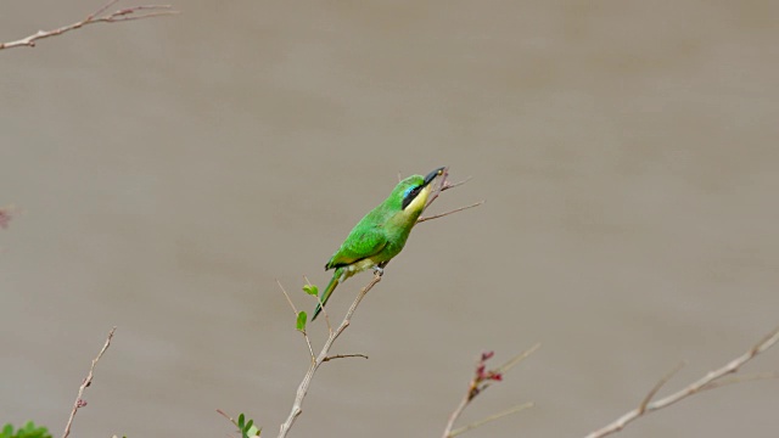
Prompt: Could you estimate how far the bare twig at (449, 212) is from the camera?
Response: 1086 millimeters

Prompt: Roughly how far is the bare twig at (449, 212) from the green bee-eater bird at (380, 232) in the actual scene?
Response: 153 millimeters

Prompt: What distance is the green bee-eater bird at (380, 232) from the camera at?
Response: 1228 millimeters

